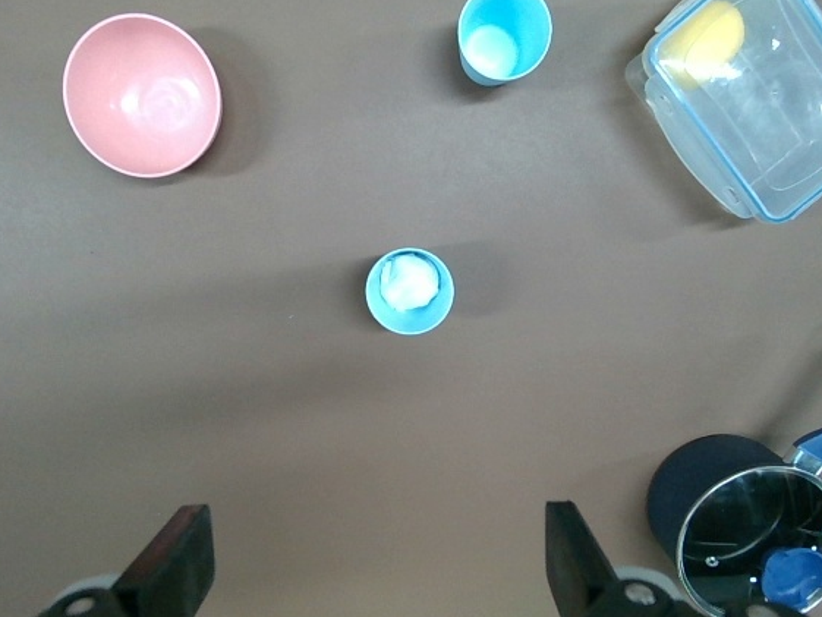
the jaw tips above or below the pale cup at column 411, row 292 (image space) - below
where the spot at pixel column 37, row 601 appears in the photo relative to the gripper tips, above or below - below
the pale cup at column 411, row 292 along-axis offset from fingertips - 0.41 metres
